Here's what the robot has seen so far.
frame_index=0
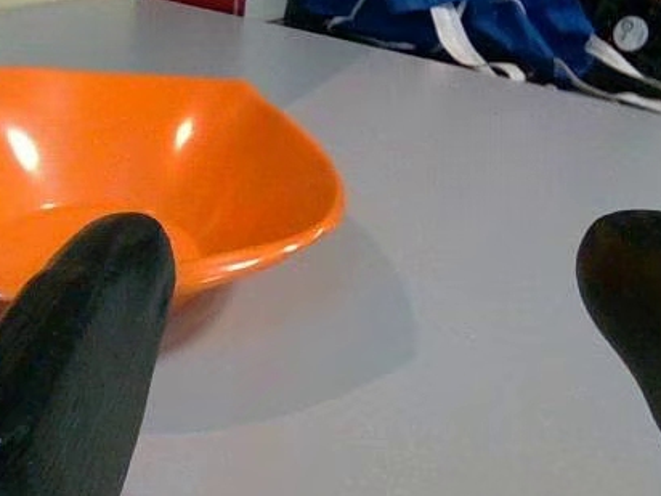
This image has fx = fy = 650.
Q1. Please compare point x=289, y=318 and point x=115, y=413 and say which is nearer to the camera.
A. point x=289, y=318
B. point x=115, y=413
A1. B

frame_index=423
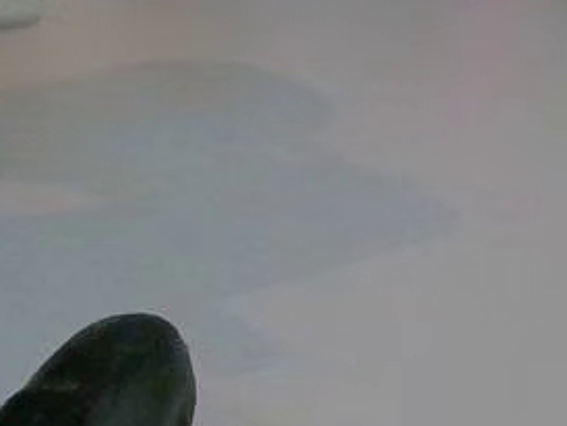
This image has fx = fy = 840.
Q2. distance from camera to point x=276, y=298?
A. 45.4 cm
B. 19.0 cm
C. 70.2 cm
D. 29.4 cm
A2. B

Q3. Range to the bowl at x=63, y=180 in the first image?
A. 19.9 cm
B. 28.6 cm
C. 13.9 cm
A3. B

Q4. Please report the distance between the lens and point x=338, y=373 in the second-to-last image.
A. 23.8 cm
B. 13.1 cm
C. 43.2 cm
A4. A

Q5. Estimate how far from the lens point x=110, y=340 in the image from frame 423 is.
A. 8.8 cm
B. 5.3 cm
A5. A

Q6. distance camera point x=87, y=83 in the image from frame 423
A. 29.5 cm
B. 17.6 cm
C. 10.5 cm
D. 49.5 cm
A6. A

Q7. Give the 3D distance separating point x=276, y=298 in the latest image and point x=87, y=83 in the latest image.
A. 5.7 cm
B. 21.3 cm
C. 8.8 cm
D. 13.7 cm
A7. D

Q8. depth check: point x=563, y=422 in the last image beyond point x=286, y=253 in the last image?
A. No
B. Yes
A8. A

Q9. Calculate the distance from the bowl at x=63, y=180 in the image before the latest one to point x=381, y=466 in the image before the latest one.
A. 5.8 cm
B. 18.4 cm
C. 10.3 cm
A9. B

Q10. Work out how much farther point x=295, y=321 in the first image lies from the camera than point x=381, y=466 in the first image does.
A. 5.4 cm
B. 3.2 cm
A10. A

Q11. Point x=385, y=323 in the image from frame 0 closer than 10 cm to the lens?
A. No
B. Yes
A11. A

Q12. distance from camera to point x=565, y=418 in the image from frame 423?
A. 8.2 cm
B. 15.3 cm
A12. B

